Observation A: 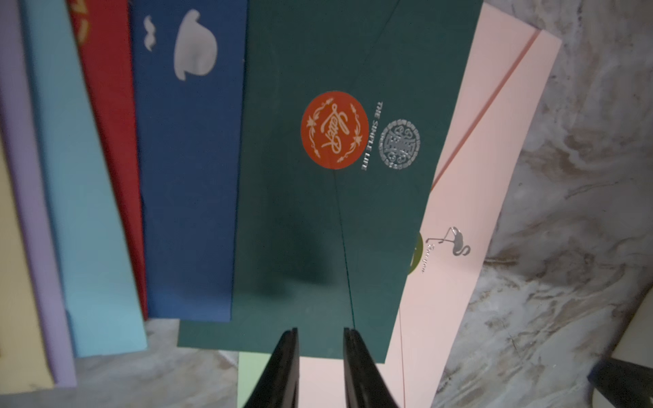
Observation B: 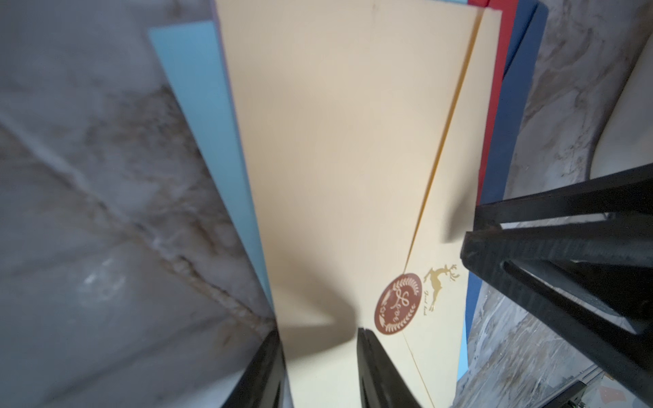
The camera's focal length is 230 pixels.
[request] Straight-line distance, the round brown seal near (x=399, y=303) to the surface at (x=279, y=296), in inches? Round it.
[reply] approx. 2 inches
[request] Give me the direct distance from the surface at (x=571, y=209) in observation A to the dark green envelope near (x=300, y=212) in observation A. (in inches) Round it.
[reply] approx. 7 inches
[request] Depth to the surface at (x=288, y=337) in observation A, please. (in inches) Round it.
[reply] approx. 3 inches
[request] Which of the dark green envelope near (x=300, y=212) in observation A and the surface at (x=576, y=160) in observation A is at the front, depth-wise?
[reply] the dark green envelope near (x=300, y=212) in observation A
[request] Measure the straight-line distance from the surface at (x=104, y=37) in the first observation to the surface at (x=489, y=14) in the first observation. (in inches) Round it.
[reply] approx. 6 inches
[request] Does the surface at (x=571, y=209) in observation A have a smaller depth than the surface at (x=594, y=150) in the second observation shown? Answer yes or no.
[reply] yes
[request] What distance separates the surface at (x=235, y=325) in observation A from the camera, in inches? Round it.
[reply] approx. 5 inches
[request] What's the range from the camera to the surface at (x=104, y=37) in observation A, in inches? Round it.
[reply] approx. 3 inches
